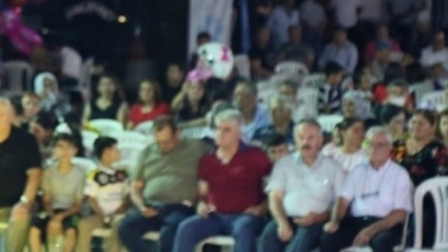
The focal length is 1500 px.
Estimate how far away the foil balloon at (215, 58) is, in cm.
1220.3
